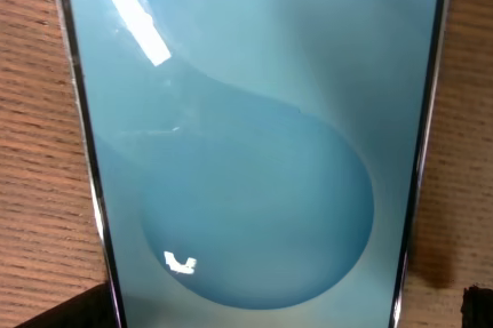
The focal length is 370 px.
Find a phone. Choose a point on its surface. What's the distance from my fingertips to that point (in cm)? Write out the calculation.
Where the fingertips would meet: pixel (295, 304), depth ≈ 9.5 cm
Phone: pixel (254, 69), depth ≈ 7.1 cm
Ahead = object depth - fingertip depth = 7.1 - 9.5 = -2.4 cm
Right of the fingertips ≈ -0.8 cm
Down from the fingertips ≈ -5.4 cm
Distance = sqrt(ahead^2 + right^2 + down^2) = sqrt((-2.4)^2 + (-0.8)^2 + (-5.4)^2) = 6.0 cm
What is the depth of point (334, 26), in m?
0.069
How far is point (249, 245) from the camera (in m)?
0.083
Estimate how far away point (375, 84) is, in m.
0.074
